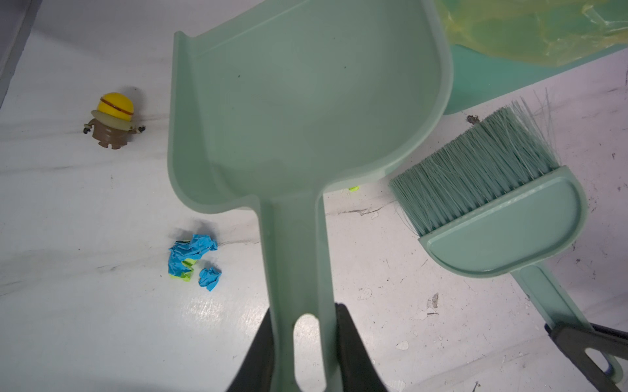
Distance from camera to the point at (405, 370): does it exceed 170mm?
yes
Distance from camera to the point at (418, 283): does it exceed 200mm?
yes
Distance from camera to the point at (374, 219): does it exceed 190mm?
yes
Distance from camera to the point at (193, 130): does it exceed 200mm?
no
